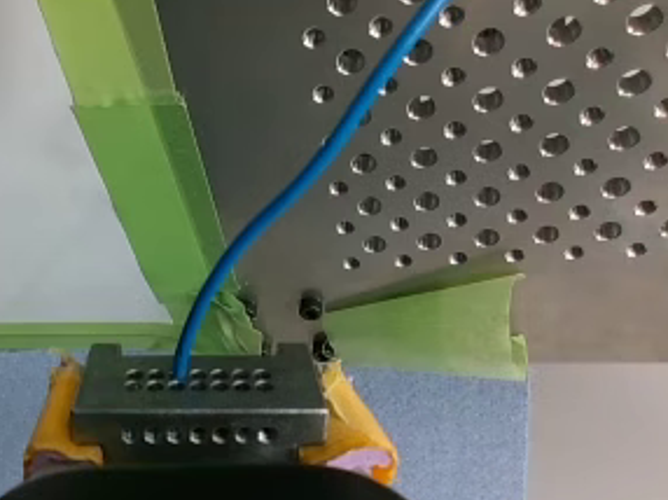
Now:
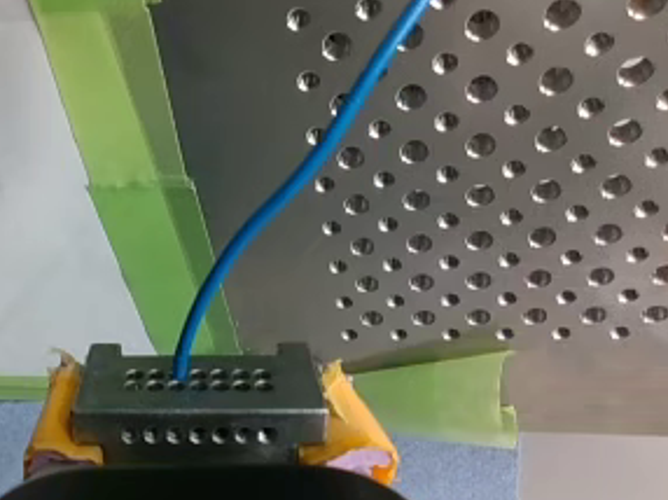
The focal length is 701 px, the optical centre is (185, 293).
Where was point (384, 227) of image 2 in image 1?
[386, 141]
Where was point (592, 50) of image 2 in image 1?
out of view
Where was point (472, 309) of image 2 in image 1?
[480, 230]
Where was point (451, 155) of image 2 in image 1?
[458, 54]
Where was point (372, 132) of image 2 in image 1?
[372, 31]
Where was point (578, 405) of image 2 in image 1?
[591, 331]
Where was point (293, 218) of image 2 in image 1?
[289, 135]
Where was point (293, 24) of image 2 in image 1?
out of view
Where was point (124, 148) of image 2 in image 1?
[109, 62]
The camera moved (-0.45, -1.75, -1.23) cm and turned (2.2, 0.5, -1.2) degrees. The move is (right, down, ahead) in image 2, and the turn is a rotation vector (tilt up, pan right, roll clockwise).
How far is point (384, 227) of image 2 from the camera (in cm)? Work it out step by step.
In image 1: (386, 141)
Lens distortion: small
Corrected for the turn = (386, 141) rotated by (-2.2, -0.5, 1.2) degrees = (381, 173)
Parallax in y = 173 - 227 = -54 px
Pixels from centre = 173 - 293 = -120 px
Depth = (focal length * move down - pixels from centre * move ahead) / parallax = (701 * (-1.75) - (-120) * (-1.23)) / (-54) = (-1226.75 - 147.6) / (-54) = -1374.35 / (-54) = 25.5 cm
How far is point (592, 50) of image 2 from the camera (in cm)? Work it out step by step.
In image 1: out of view, so can't triangulate
Depth: about 19.8 cm
